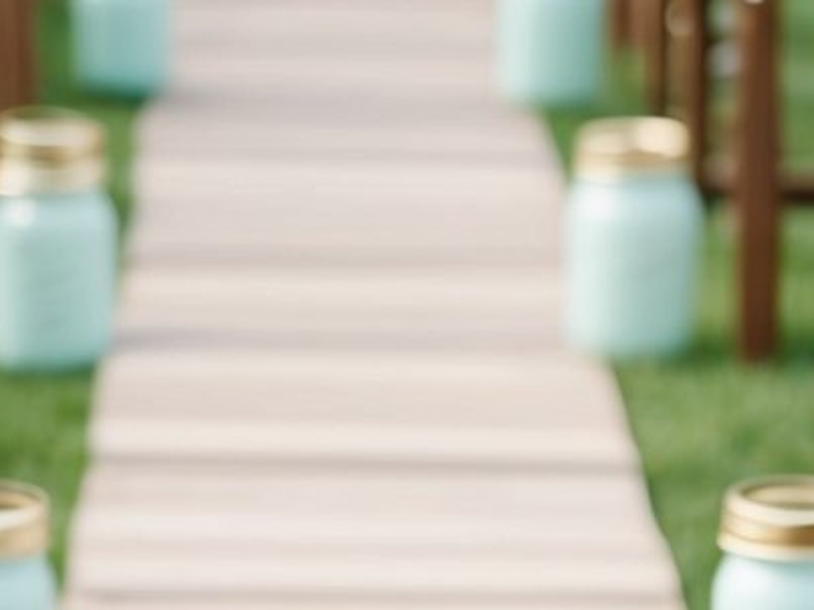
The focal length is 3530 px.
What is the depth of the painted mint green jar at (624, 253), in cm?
478.9
